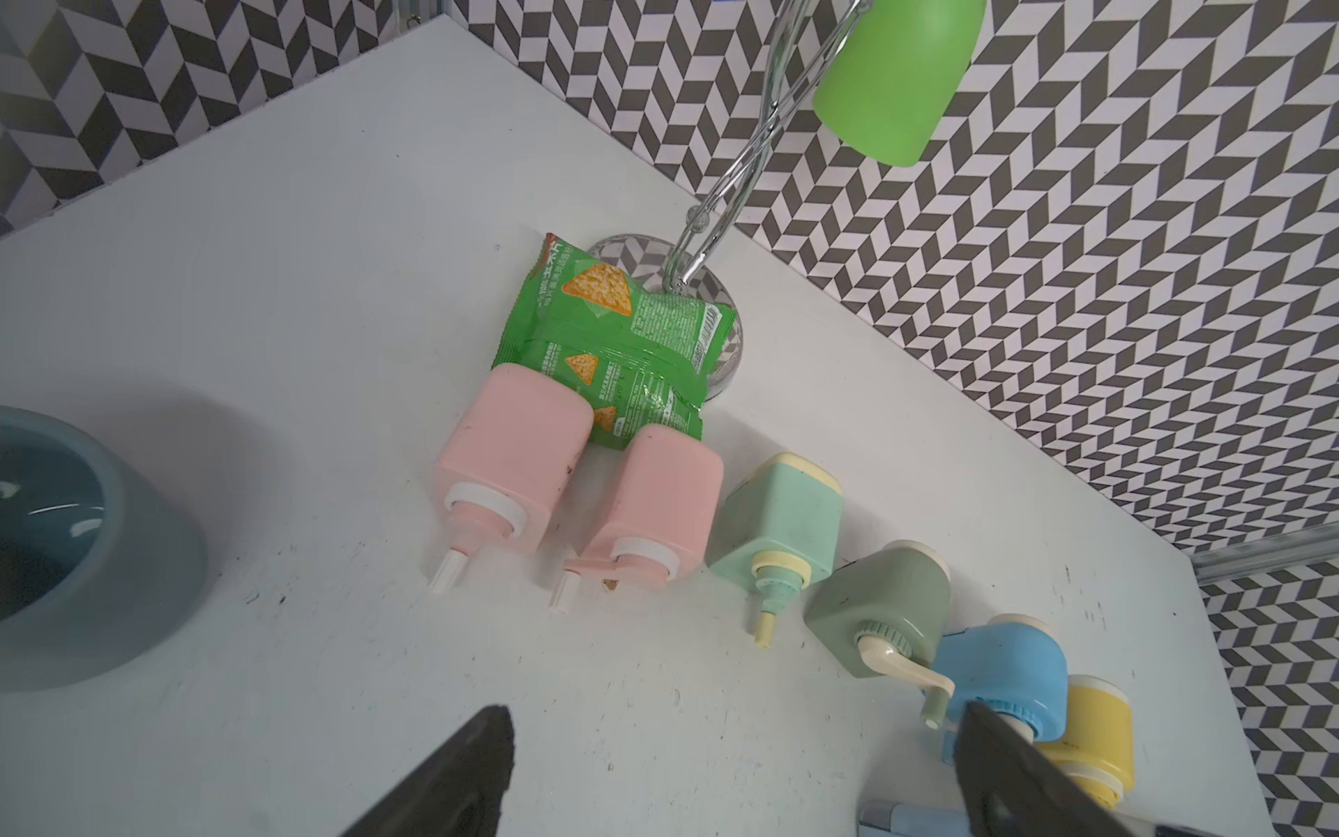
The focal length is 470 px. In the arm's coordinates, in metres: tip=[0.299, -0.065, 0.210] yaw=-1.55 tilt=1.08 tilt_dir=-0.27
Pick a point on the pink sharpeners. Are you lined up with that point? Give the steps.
Pink sharpeners: pixel (514, 463)
Going straight down, the gripper lands at: (532, 737)
Gap right in the picture ≈ -0.041 m
Gap up in the picture ≈ 0.100 m
Picture right, in the arm's axes = (cos(yaw), sin(yaw)) = (cos(-1.55), sin(-1.55)) = (0.021, -1.000)
Picture up, in the arm's axes = (-sin(yaw), cos(yaw)) = (1.000, 0.021)
Move = gap right * picture right + gap up * picture up = -0.041 * (0.021, -1.000) + 0.100 * (1.000, 0.021) = (0.099, 0.043) m
Goal = tip + move = (0.299, -0.065) + (0.099, 0.043) = (0.398, -0.022) m
Length of the move = sqrt(0.099^2 + 0.043^2) = 0.108 m
Lined up (within 0.02 m)? 0.108 >= 0.02, so no
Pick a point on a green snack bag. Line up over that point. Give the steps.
Green snack bag: pixel (616, 326)
Going straight down, the gripper lands at: (532, 737)
Gap right in the picture ≈ 0.001 m
Gap up in the picture ≈ 0.212 m
Picture right, in the arm's axes = (cos(yaw), sin(yaw)) = (cos(-1.55), sin(-1.55)) = (0.021, -1.000)
Picture up, in the arm's axes = (-sin(yaw), cos(yaw)) = (1.000, 0.021)
Move = gap right * picture right + gap up * picture up = 0.001 * (0.021, -1.000) + 0.212 * (1.000, 0.021) = (0.212, 0.003) m
Goal = tip + move = (0.299, -0.065) + (0.212, 0.003) = (0.511, -0.062) m
Length of the move = sqrt(0.212^2 + 0.003^2) = 0.212 m
Lined up to begin with (within 0.02 m)? 0.212 >= 0.02, so no
